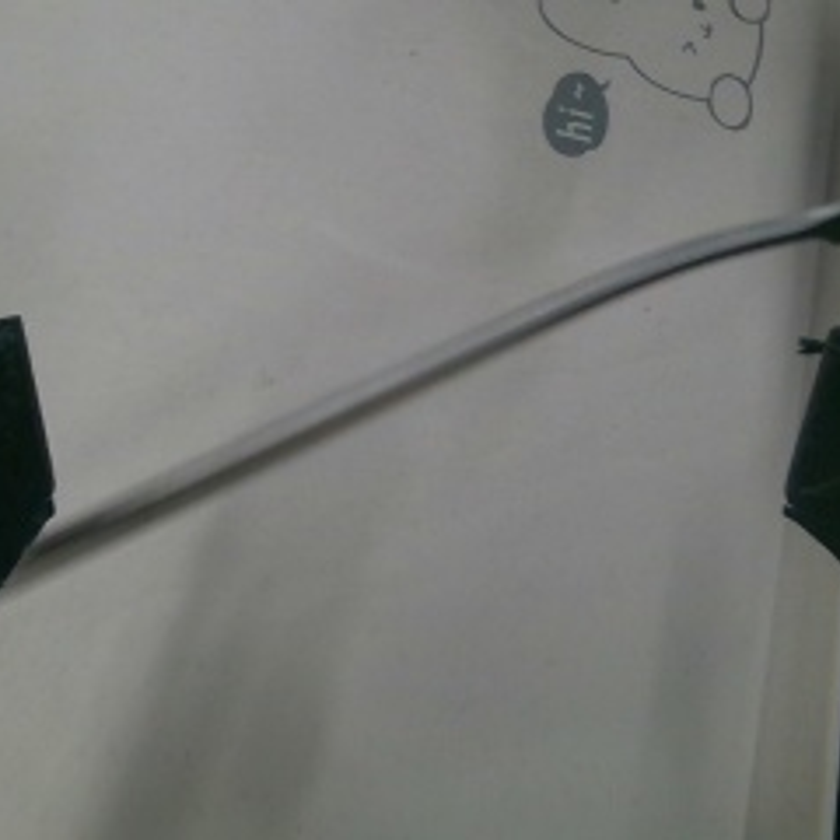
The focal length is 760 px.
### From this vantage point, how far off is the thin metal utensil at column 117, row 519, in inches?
~6.1 in

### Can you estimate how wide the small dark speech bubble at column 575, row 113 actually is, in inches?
~0.7 in

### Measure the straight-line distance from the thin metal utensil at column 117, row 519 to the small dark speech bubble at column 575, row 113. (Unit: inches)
~6.5 in

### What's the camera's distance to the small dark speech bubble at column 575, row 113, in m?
~0.214 m

